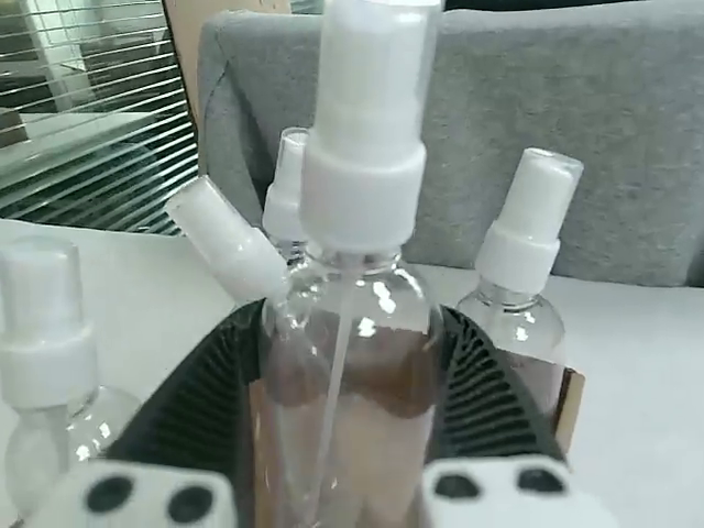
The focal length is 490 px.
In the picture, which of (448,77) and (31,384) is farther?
(448,77)

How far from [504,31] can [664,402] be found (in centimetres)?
23.0

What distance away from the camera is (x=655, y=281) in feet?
1.127

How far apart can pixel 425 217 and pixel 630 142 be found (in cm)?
14.0

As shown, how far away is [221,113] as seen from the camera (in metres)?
0.404

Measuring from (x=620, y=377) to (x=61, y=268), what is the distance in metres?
0.285

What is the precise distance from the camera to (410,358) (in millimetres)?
117

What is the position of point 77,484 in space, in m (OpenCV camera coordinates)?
(-0.042, 0.032, 0.073)

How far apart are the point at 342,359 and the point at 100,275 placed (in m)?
0.403

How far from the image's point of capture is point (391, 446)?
0.412ft

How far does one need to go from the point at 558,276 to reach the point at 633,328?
2.81 inches

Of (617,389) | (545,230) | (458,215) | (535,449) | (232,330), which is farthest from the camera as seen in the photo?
(458,215)

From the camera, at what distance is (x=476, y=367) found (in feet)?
0.359

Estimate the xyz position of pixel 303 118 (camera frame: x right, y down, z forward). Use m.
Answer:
(-0.044, -0.111, 0.375)

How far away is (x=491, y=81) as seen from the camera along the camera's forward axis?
1.008ft

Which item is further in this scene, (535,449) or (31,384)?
(31,384)

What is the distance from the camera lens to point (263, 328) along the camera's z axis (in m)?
0.122

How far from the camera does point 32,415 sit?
13.5 centimetres

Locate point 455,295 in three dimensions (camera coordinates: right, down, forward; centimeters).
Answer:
(7.1, 2.3, 37.2)

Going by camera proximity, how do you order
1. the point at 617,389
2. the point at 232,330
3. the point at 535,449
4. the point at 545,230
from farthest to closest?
1. the point at 617,389
2. the point at 545,230
3. the point at 232,330
4. the point at 535,449

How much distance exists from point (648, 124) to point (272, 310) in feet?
0.880

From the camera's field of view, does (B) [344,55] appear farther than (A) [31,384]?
No

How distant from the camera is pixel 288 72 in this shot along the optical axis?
0.363m
